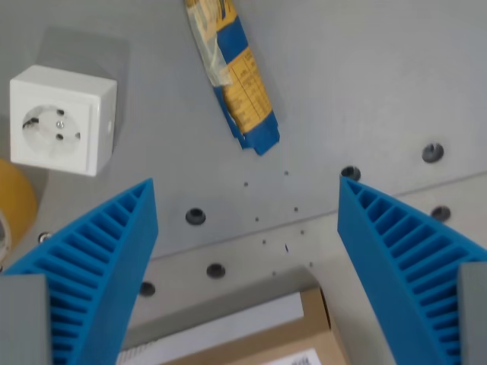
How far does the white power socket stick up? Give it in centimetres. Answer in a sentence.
Its top is 4.9 cm up.
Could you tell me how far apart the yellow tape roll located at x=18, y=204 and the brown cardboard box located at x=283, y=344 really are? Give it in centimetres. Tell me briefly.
Around 24.9 cm.
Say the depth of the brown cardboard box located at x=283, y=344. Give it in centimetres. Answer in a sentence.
I'd say 39.5 cm.
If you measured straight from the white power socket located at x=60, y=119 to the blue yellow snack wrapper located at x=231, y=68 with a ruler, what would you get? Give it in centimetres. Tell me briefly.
Around 13.0 cm.
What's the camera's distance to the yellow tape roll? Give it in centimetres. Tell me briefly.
About 37.8 cm.
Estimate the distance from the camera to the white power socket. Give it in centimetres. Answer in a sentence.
The camera is 33.8 cm from the white power socket.
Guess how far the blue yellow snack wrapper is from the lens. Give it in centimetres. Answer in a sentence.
The blue yellow snack wrapper sits about 32.8 cm away.
